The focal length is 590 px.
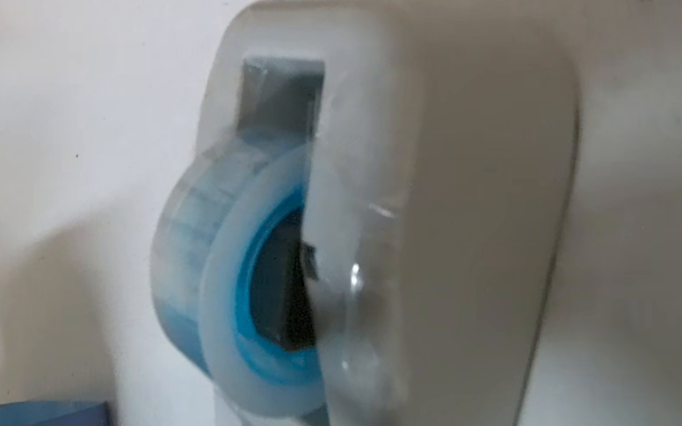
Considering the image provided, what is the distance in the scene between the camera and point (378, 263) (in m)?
0.088

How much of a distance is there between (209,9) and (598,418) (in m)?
0.160

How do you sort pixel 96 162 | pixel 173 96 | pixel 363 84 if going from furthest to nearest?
pixel 96 162, pixel 173 96, pixel 363 84

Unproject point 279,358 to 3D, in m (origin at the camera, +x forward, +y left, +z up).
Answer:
(0.101, 0.011, -0.023)

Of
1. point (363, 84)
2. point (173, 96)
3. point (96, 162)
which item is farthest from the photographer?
point (96, 162)

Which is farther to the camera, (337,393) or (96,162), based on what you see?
(96,162)

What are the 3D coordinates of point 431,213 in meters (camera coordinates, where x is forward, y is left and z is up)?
(0.090, -0.013, 0.000)

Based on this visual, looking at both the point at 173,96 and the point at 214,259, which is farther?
the point at 173,96

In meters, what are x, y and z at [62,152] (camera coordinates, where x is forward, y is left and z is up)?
(0.287, 0.143, 0.029)

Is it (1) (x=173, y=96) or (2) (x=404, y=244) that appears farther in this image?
(1) (x=173, y=96)

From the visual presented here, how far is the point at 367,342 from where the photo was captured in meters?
0.094

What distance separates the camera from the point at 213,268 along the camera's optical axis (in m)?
0.090

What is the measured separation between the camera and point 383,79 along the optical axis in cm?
8.6

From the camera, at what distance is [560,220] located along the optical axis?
0.115 metres

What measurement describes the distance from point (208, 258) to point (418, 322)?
1.32 inches

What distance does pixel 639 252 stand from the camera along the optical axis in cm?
10.9

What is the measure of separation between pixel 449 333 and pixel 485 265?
1.2cm

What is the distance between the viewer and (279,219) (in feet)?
0.312

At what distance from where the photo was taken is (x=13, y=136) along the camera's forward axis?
1.137ft

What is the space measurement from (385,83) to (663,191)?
0.053 metres

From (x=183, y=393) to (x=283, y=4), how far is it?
0.149m

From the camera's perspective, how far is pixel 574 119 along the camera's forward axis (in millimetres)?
112

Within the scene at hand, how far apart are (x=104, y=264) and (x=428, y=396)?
0.631ft
